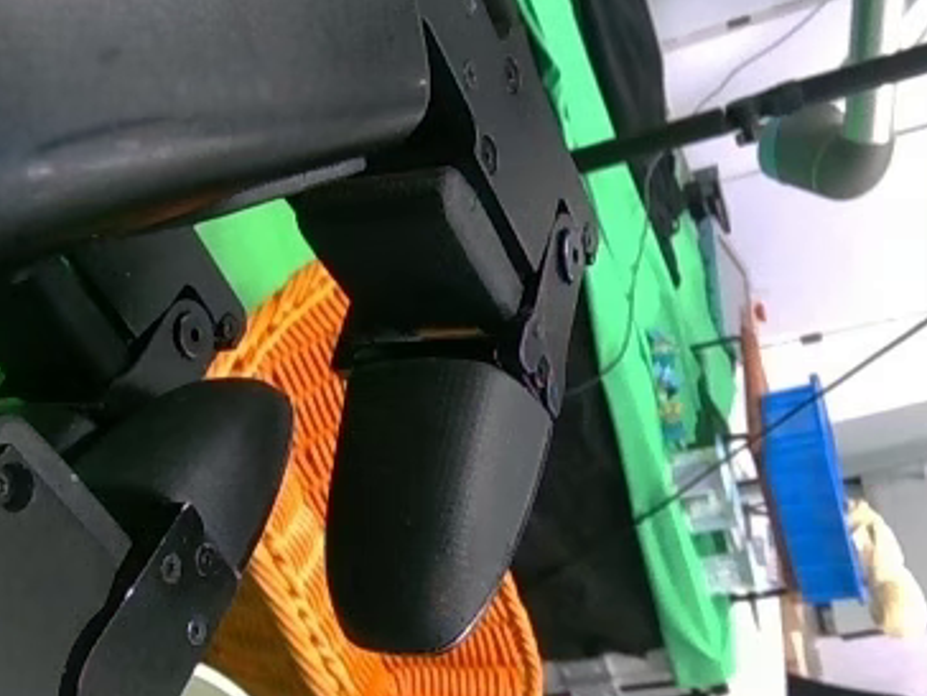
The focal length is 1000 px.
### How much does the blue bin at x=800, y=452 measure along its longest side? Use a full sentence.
The true length of the blue bin at x=800, y=452, not its pixel size, is 26.0 centimetres.

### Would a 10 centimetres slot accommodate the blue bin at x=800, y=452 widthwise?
Yes.

